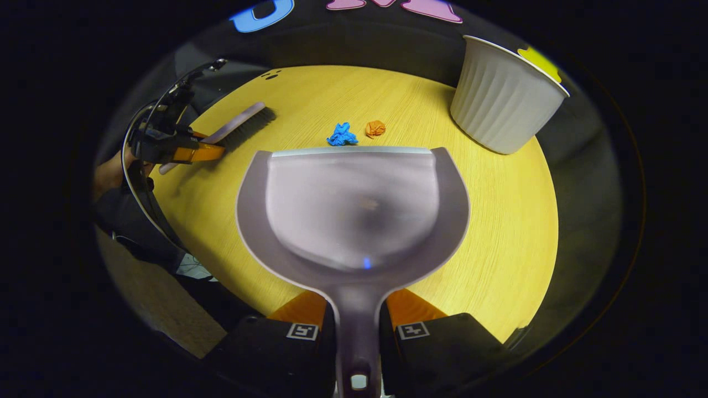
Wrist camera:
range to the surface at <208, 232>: 21.5 centimeters
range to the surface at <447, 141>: 26.8 centimeters
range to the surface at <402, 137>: 27.0 centimeters
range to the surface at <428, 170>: 17.5 centimeters
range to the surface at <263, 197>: 16.7 centimeters
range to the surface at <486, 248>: 19.0 centimeters
